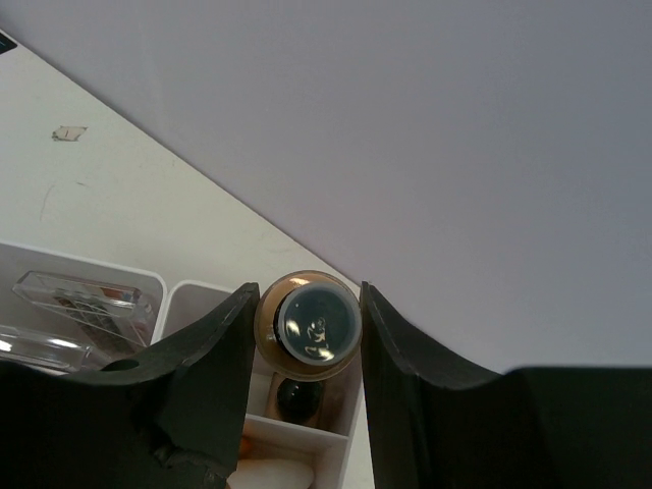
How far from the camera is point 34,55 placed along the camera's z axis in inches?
17.73

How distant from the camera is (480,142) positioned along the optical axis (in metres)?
0.181

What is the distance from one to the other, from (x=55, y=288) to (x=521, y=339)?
0.910 ft

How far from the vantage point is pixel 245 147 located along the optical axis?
0.316 metres

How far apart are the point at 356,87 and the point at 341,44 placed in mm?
22

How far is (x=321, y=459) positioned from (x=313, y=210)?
17.7 cm

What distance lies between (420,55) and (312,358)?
0.136 metres

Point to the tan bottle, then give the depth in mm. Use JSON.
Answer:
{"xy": [308, 323], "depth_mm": 109}

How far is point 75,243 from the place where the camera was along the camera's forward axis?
334 millimetres

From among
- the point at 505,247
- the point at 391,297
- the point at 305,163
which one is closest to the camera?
the point at 505,247

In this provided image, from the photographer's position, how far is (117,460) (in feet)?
0.109

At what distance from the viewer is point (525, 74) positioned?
149 mm

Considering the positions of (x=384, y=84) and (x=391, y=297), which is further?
(x=391, y=297)

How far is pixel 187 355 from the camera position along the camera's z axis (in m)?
0.077

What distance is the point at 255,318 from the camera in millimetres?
112

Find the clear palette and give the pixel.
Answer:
(87,300)

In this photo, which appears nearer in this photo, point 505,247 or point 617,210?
point 617,210

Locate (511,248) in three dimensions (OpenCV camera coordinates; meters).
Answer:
(0.100, -0.001, 0.213)

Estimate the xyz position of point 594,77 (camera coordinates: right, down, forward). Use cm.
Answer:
(9.3, -6.0, 13.6)
